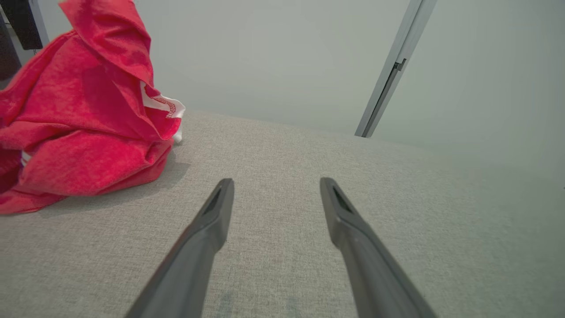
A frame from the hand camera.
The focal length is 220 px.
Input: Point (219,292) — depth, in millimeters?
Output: Around 159 mm.
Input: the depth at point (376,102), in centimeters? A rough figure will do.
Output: About 66 cm.
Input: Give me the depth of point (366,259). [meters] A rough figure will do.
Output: About 0.06 m.
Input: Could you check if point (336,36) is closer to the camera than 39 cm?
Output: No.
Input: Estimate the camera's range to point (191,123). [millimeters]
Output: Point (191,123) sits about 367 mm away.
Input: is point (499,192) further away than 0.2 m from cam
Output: Yes.
